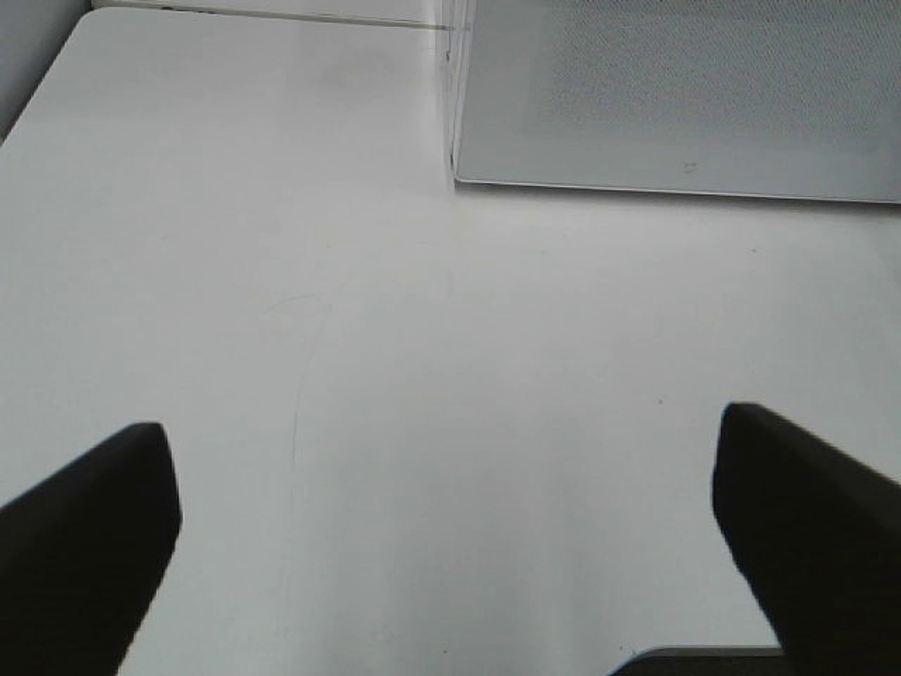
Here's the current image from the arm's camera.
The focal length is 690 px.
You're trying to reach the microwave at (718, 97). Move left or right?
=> right
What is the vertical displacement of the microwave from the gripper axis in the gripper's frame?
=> 3.7 cm up
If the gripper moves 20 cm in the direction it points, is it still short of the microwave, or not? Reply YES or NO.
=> YES
